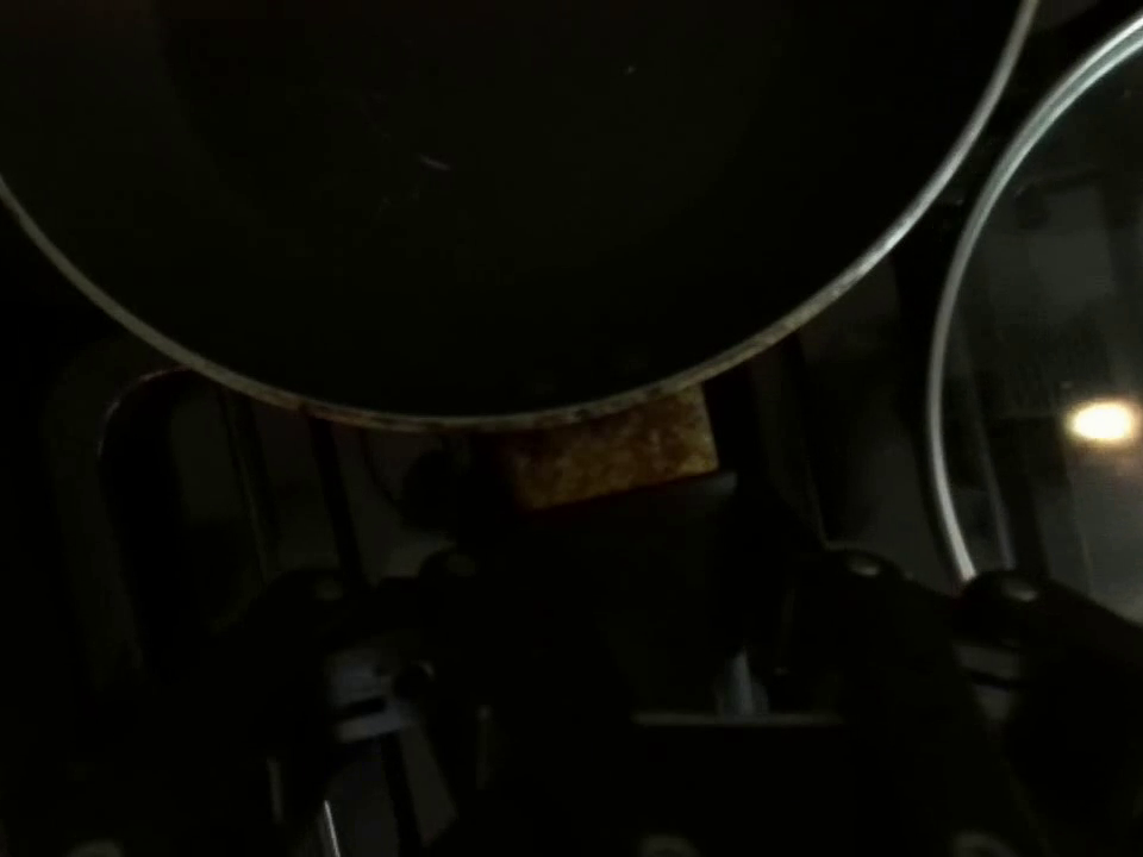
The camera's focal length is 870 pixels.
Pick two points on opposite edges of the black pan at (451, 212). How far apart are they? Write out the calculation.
Real size: about 15.0 cm
Edges: (16, 213), (919, 213)
Size in pixels = 919 - 16 = 903 px
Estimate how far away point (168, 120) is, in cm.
18.5
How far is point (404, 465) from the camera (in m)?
0.24
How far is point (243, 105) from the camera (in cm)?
18.8
